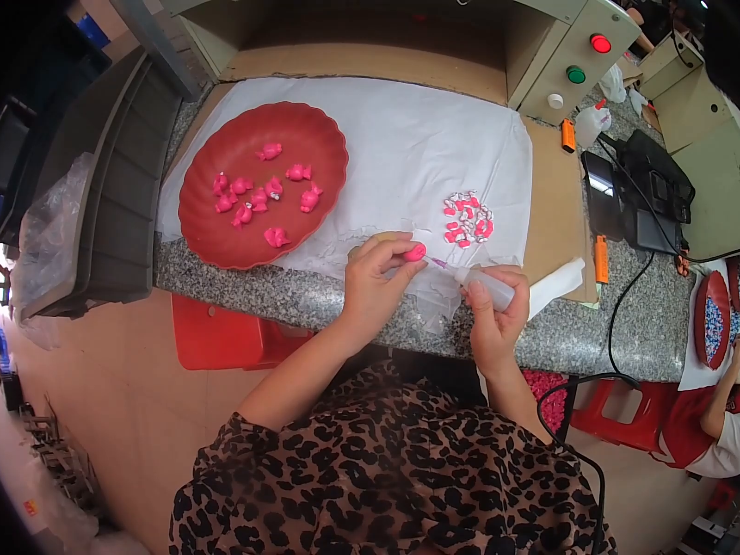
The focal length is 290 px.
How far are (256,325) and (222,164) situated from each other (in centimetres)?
37.5

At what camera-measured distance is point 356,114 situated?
14.95 inches

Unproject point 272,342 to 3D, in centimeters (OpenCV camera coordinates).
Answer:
(-24.2, 15.6, 65.5)

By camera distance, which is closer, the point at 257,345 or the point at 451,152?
the point at 451,152

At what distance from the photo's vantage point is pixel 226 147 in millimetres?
377

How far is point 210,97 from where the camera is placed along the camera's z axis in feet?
1.41

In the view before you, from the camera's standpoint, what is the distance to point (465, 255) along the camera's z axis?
34.3cm

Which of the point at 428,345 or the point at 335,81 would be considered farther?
the point at 335,81

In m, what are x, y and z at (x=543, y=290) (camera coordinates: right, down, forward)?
(0.236, 0.015, 0.335)

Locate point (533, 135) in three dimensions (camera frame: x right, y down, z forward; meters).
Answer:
(0.261, -0.243, 0.369)

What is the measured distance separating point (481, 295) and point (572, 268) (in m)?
0.20

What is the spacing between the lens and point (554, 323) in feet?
1.11

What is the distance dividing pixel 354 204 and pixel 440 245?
0.12 meters

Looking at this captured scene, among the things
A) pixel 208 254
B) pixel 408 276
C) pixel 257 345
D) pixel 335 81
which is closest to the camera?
pixel 408 276

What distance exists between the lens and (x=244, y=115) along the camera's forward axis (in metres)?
0.36

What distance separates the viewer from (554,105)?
32.1cm

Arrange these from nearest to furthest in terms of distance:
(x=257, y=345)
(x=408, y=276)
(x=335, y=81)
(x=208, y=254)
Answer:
(x=408, y=276) < (x=208, y=254) < (x=335, y=81) < (x=257, y=345)

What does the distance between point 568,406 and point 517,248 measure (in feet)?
3.42

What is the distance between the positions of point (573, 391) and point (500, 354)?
1064 mm

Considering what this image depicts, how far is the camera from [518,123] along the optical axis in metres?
0.37

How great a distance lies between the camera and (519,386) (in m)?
0.29

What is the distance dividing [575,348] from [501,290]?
21.2 centimetres

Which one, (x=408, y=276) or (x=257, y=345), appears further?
(x=257, y=345)
